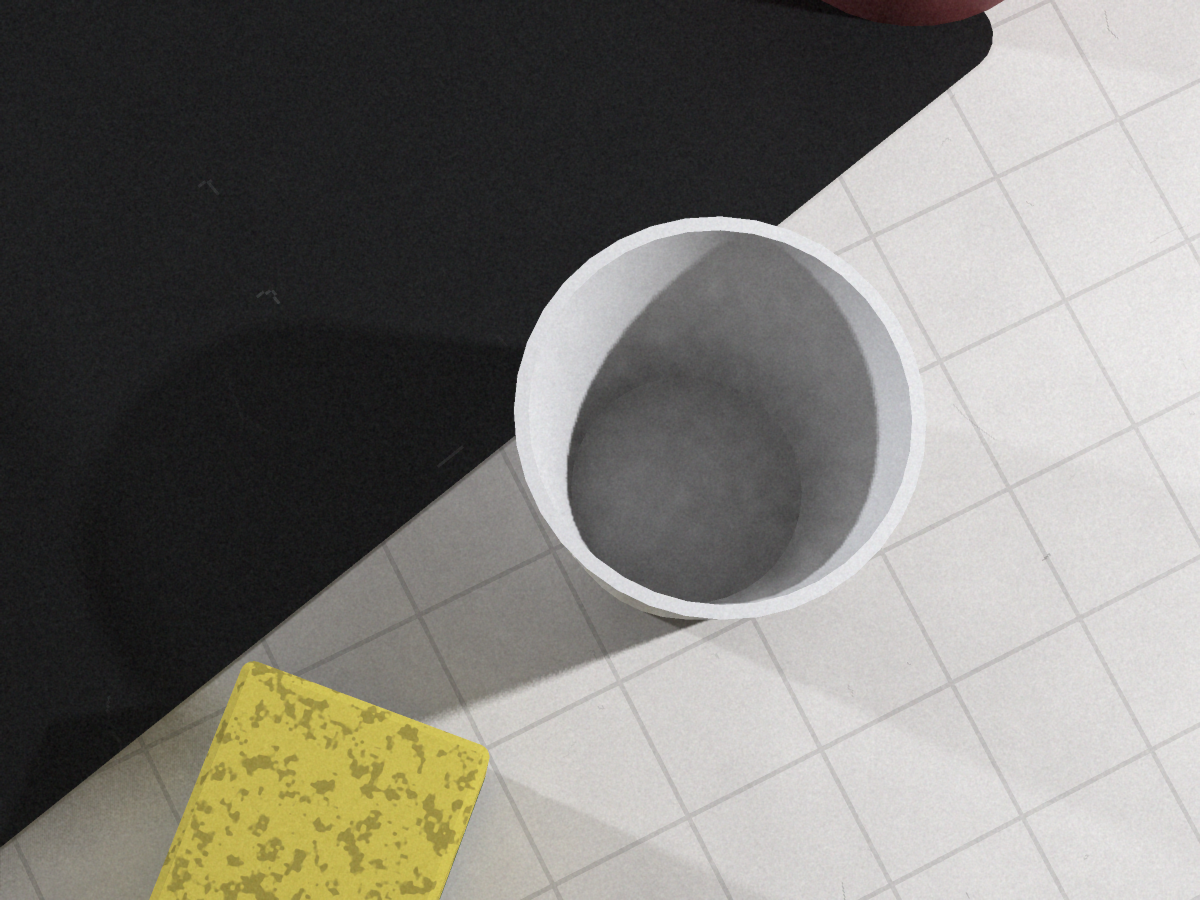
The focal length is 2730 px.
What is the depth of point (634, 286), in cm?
58.6
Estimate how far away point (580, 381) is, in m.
0.608
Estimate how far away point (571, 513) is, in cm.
62.1
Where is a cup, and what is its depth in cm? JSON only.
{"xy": [719, 419], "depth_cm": 63.8}
